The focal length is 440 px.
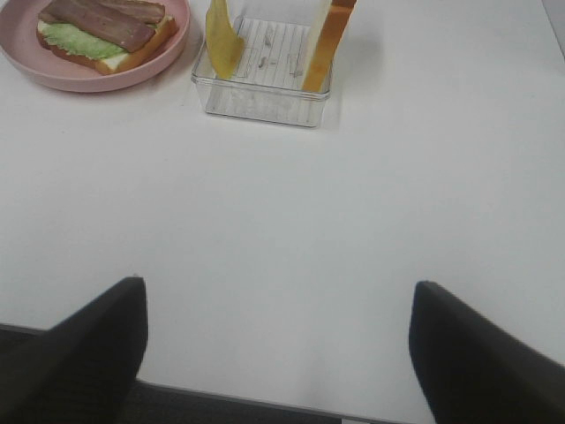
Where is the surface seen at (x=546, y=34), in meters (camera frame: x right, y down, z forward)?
(0.323, -0.200, 0.548)

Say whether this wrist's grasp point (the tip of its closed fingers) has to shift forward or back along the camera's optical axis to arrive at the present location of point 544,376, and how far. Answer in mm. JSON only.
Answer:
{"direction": "back", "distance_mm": 44}

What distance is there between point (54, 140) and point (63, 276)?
14.6 centimetres

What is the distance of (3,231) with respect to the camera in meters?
0.365

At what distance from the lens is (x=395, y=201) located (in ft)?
1.305

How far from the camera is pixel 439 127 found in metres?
0.453

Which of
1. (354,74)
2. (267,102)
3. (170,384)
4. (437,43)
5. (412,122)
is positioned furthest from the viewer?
(437,43)

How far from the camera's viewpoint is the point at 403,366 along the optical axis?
12.52 inches

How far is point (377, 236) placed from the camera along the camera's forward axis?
1.237 ft

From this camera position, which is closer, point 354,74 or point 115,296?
point 115,296

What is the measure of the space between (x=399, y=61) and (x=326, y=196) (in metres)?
0.213

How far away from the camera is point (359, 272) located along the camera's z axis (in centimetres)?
35.8

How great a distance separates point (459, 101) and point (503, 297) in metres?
0.220

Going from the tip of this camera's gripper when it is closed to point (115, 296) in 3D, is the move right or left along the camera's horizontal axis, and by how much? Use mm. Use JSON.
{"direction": "left", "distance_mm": 38}

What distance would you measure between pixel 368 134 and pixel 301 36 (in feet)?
0.551

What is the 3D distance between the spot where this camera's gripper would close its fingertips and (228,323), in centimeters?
22.3

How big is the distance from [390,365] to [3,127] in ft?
1.334

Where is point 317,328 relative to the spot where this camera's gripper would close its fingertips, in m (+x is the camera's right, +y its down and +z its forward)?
(0.026, 0.067, 0.210)

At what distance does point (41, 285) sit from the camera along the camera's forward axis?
340mm

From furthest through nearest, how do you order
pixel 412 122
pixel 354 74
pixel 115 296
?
pixel 354 74 → pixel 412 122 → pixel 115 296

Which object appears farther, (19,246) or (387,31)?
(387,31)

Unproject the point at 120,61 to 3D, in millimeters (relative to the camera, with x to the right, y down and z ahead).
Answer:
(-166, -138, 454)

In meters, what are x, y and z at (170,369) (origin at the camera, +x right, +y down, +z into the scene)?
(-0.078, 0.120, 0.310)

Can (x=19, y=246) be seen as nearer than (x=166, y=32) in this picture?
Yes

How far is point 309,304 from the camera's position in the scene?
0.341m

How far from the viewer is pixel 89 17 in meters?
0.480

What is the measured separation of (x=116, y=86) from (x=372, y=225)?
286mm
